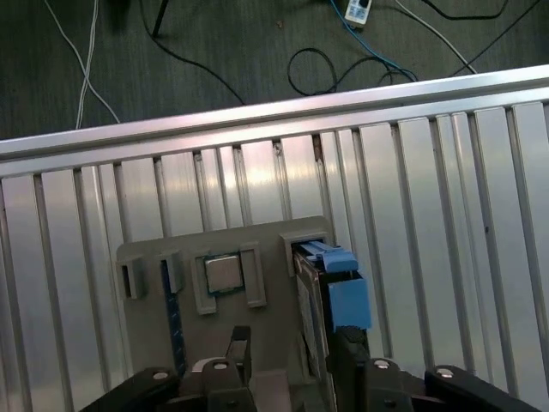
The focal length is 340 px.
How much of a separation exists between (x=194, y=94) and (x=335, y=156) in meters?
0.97

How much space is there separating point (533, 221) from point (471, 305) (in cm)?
10.8

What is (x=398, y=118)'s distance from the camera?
1.121ft

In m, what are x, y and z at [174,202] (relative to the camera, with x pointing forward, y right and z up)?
(0.337, -0.097, 0.007)

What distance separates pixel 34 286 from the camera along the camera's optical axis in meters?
0.33

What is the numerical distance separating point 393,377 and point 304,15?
1.31 m

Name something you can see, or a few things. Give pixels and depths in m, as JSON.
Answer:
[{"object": "chip", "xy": [225, 273], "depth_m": 0.318}, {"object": "disk", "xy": [343, 299], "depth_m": 0.178}]

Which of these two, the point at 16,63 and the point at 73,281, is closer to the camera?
the point at 73,281

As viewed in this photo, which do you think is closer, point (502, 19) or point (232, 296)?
point (232, 296)

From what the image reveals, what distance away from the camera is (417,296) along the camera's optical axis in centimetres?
34.0

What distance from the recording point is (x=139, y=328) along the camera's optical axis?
32.6cm

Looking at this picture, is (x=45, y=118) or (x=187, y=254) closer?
(x=187, y=254)

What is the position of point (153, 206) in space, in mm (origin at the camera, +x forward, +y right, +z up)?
(337, -117, 3)

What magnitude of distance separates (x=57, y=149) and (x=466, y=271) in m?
0.43

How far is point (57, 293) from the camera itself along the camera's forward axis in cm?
33.5

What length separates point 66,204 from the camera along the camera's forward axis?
13.19 inches

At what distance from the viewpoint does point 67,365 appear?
0.33 meters

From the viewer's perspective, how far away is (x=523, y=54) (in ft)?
4.00
